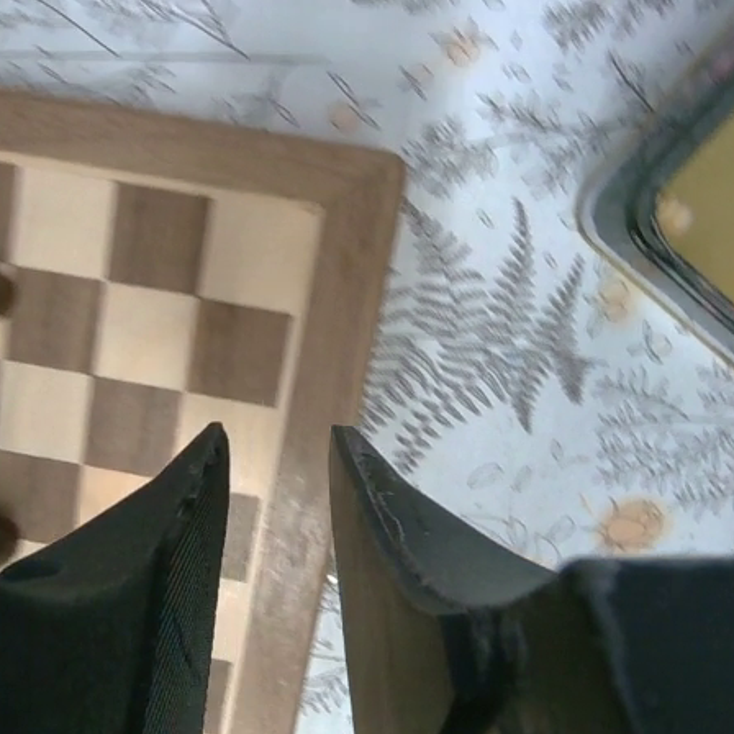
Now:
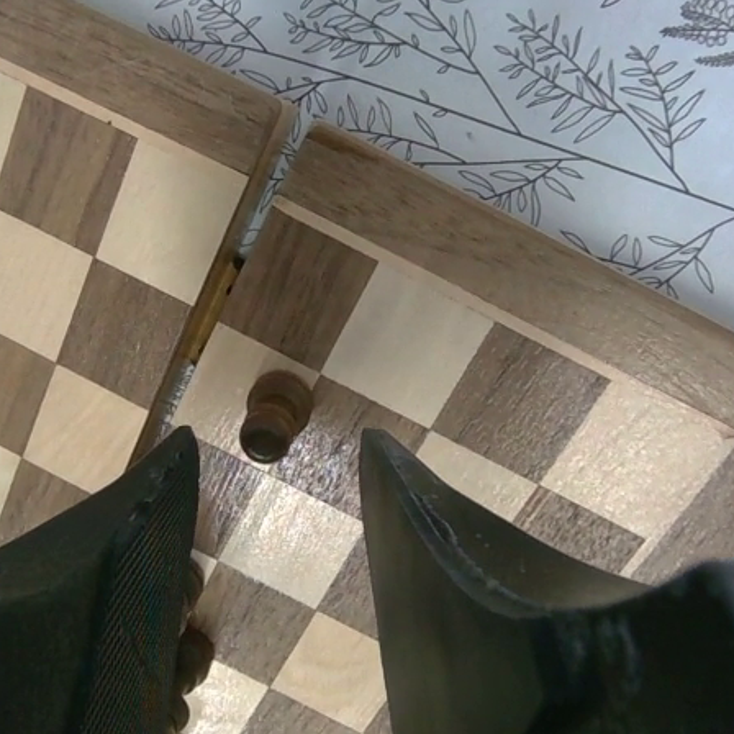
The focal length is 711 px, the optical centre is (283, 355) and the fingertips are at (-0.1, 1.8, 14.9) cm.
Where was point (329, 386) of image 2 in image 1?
[20, 272]
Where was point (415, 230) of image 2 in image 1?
[35, 133]
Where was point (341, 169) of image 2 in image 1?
out of view
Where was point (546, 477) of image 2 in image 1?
[201, 289]
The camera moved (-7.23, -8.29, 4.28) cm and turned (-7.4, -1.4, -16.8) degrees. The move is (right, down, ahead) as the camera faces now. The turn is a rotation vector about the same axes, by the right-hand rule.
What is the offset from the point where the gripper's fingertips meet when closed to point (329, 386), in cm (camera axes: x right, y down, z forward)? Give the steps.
In image 1: (20, 272)
Lens distortion: small
With the camera's turn undone = (20, 272) rotated by (7.4, 1.4, 16.8) degrees = (81, 107)
Disparity in y = 107 - 386 = -279 px
Pixels from centre = 107 - 355 = -248 px
Depth = (focal length * move down - pixels from centre * move ahead) / disparity = (711 * (-8.29) - (-248) * 4.28) / (-279) = (-5894.19 - (-1061.44)) / (-279) = -4832.75 / (-279) = 17.3 cm
Right of the camera = (x - centre x) * depth / focal length = (329 - 283) * 17.3 / 711 = 1.1 cm
Down from the camera = (y - centre y) * depth / focal length = (386 - 355) * 17.3 / 711 = 0.8 cm
From the fingertips = (right, down, depth) - fingertips = (1.1, 0.8, 17.3) - (-0.1, 1.8, 14.9) = (1.2, -1.0, 2.4) cm
Between the fingers? no
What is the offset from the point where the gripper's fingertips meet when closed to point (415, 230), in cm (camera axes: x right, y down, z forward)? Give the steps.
In image 1: (35, 133)
Lens distortion: small
With the camera's turn undone = (35, 133) rotated by (7.4, 1.4, 16.8) degrees = (133, -34)
Disparity in x = 133 - 415 = -282 px
Pixels from centre = 133 - 283 = -150 px
Depth = (focal length * move right - pixels from centre * move ahead) / disparity = (711 * (-7.23) - (-150) * 4.28) / (-282) = (-5140.53 - (-642)) / (-282) = -4498.53 / (-282) = 16.0 cm
Right of the camera = (x - centre x) * depth / focal length = (415 - 283) * 16.0 / 711 = 3.0 cm
Down from the camera = (y - centre y) * depth / focal length = (230 - 355) * 16.0 / 711 = -2.8 cm
From the fingertips = (right, down, depth) - fingertips = (3.0, -2.8, 16.0) - (-0.1, 1.8, 14.9) = (3.1, -4.6, 1.1) cm
Between the fingers? no
